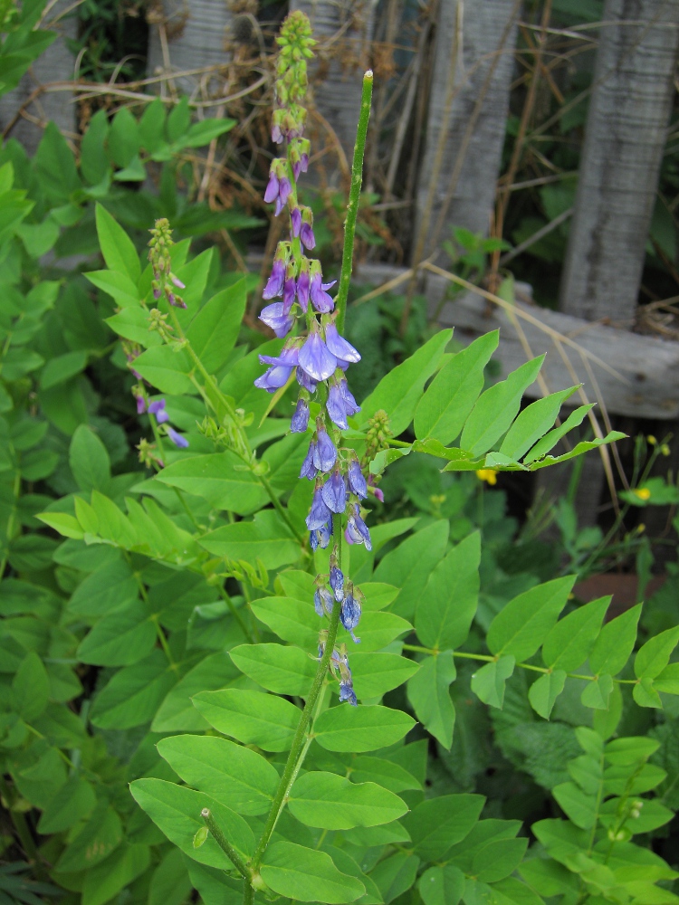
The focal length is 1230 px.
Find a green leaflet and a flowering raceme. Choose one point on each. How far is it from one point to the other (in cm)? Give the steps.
Green leaflet: pixel (189, 820), depth ~ 37.0 cm
Flowering raceme: pixel (314, 349), depth ~ 35.3 cm
Offset across the image ~ 14.5 cm
Depth offset = 37.0 - 35.3 = 1.7 cm
Straight-line distance = sqrt(offset across the image**2 + depth offset**2) = sqrt(14.5**2 + 1.7**2) = 14.6 cm
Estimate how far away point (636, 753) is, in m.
0.476
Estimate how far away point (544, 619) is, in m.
0.438
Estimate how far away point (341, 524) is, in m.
0.364
